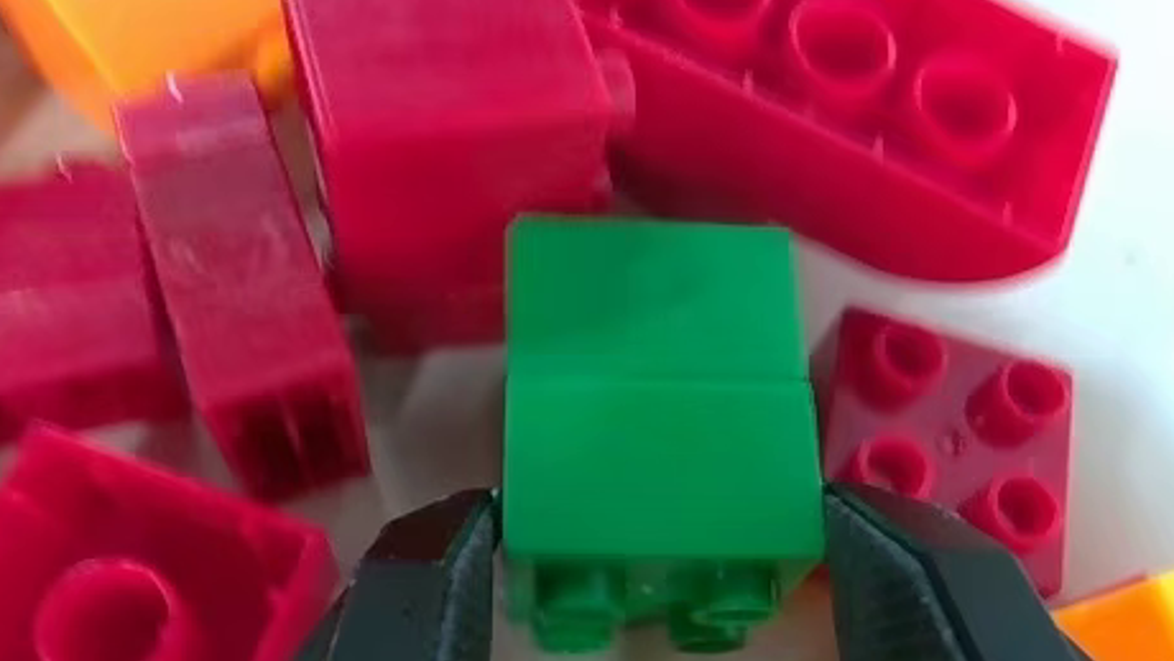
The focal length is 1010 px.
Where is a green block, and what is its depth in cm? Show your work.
Pixel: (616, 297)
Endpoints: (508, 296), (797, 302)
Apparent size = sqrt((797 - 508)^2 + (302 - 296)^2) = 289 px
True size: about 2.9 cm
Depth = focal length * true size / apparent size = 1010 * 2.9 / 289 = 10.1 cm
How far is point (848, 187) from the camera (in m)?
0.113
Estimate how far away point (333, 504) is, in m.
0.119
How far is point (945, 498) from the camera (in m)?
0.114
